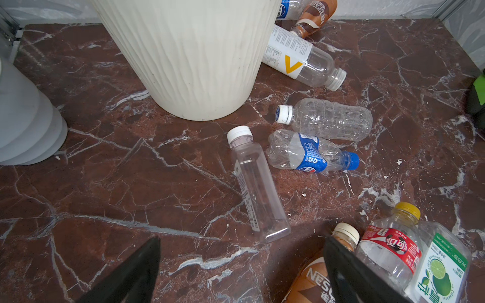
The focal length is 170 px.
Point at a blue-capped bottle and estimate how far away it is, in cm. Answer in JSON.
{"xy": [300, 152], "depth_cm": 26.4}
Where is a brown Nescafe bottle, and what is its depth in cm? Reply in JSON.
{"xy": [310, 289], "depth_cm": 20.5}
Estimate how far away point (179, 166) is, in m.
0.285
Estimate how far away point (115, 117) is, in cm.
30.1
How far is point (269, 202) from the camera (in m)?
0.220
